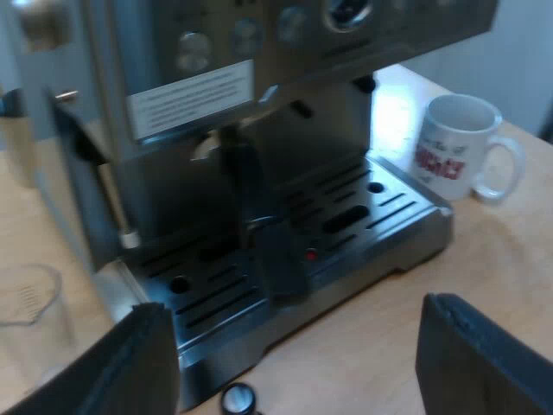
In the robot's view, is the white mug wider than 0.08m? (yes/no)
yes

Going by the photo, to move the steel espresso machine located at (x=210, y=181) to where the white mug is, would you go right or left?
right

